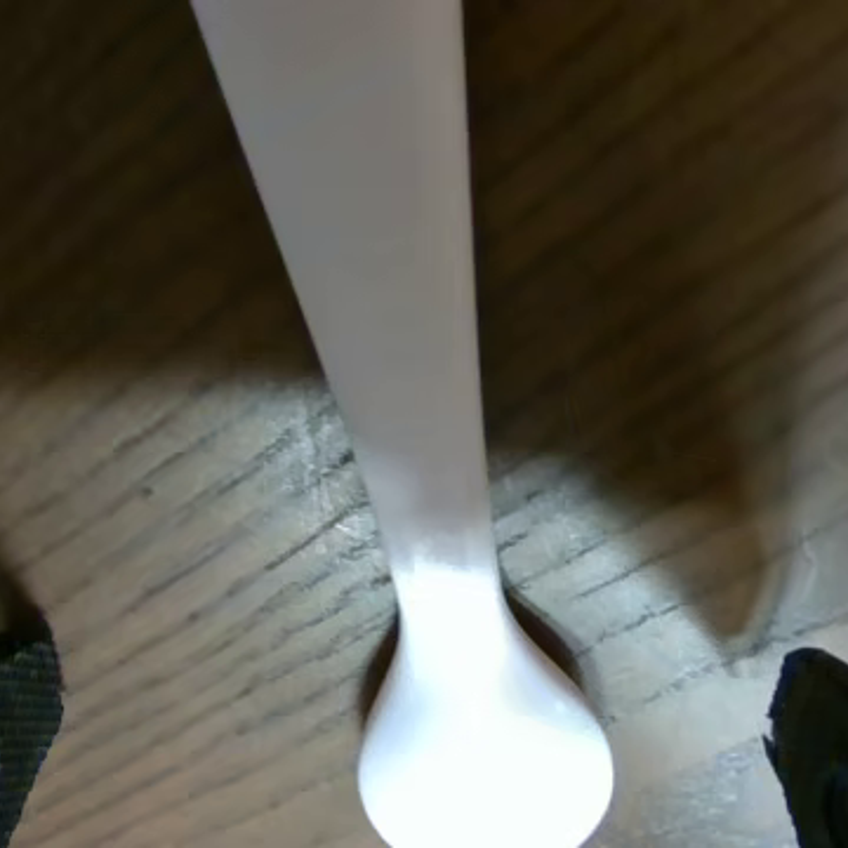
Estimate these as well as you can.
Left or right of the claw is the white plastic utensil at <486, 769>?
right
